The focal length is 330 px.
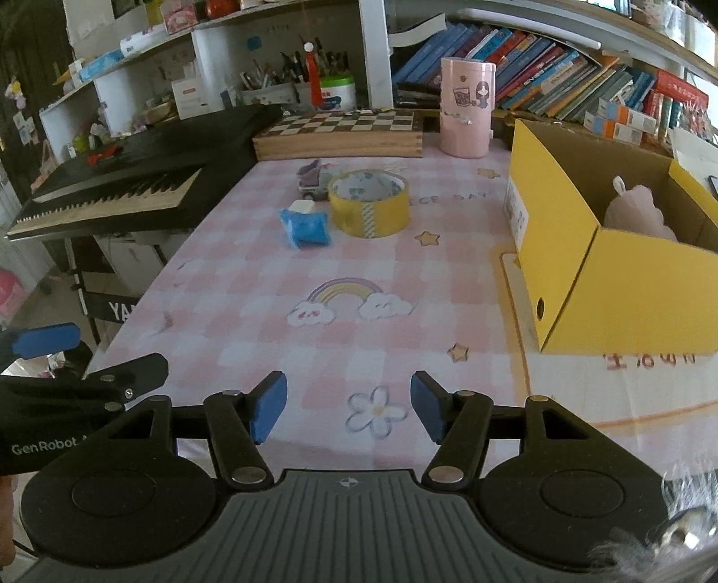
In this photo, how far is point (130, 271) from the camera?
3.894 feet

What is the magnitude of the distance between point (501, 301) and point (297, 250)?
0.209 m

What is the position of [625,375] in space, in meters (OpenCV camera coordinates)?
(0.228, 0.063, 0.197)

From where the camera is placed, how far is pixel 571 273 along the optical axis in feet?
0.589

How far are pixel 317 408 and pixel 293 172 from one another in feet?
1.279

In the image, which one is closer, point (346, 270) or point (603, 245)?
point (603, 245)

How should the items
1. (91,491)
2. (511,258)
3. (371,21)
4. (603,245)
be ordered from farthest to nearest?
(371,21)
(511,258)
(603,245)
(91,491)

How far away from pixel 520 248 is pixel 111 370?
33.8cm

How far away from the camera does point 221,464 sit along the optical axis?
0.193 feet

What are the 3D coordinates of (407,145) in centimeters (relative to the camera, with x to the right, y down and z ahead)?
(9.5, -23.8, 48.0)

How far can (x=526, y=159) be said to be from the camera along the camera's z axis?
269mm

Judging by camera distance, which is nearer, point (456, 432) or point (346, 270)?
point (456, 432)

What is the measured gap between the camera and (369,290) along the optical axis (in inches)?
11.62

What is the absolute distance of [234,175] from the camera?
0.504m

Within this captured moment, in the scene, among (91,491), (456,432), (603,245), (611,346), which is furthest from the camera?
(611,346)

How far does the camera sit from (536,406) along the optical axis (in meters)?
0.078

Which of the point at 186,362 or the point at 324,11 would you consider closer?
the point at 186,362

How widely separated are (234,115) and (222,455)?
0.735 metres

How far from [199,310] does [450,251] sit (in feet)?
0.828

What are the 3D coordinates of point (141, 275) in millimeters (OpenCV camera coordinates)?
(-830, -90, 1183)

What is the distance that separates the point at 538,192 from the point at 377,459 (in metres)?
0.246

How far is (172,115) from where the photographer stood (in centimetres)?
78.7

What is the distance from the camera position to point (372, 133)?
0.479 m
